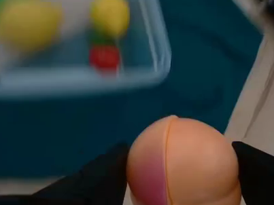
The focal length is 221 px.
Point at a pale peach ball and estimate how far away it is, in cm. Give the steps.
Location: (184, 174)
Opposite edges: (126, 175), (238, 175)
Apparent span = 238 - 126 = 112 px
Actual span ≈ 4.7 cm
Distance = focal length · actual span / apparent span = 221 · 4.7 / 112 = 9.3 cm
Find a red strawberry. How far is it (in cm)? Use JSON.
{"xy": [104, 57], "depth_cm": 22.6}
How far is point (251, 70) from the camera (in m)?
0.355
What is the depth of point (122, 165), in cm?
8.9
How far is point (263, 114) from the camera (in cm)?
34.4
